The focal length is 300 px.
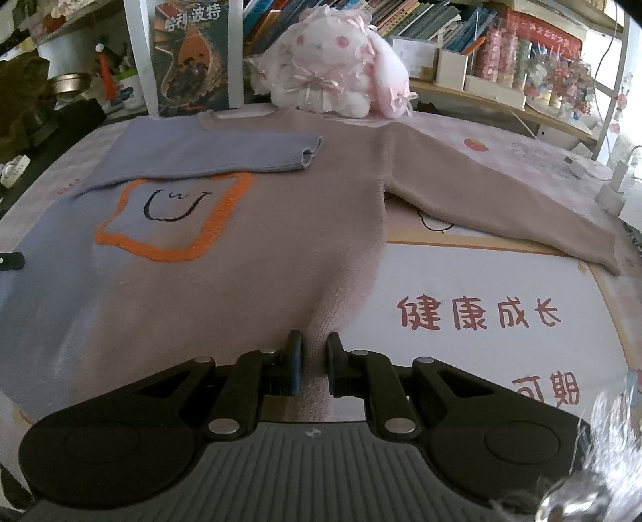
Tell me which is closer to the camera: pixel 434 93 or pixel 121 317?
pixel 121 317

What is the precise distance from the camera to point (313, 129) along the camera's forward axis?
34.1cm

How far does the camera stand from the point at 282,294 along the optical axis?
0.607 feet

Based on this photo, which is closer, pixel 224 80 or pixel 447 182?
pixel 447 182

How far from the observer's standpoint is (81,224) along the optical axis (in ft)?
0.810

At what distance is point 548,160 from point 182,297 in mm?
521

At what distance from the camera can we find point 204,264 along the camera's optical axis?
20.3cm

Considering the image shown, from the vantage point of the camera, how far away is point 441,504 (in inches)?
1.33

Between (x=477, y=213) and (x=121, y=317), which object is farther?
(x=477, y=213)

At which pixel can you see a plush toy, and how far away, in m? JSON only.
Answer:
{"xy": [329, 76], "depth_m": 0.352}

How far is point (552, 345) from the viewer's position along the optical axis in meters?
0.158

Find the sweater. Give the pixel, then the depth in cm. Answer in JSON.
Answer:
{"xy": [261, 257], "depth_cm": 20.7}

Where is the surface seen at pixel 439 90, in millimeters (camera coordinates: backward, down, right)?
(-413, -304, 217)

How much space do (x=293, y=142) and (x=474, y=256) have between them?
220mm

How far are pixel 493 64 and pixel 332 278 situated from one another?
1.731 ft

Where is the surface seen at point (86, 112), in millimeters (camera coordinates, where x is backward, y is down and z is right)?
(-468, -354, -513)

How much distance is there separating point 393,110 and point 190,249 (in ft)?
1.071

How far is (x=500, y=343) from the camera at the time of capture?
0.541 feet

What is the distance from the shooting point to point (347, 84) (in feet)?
1.165
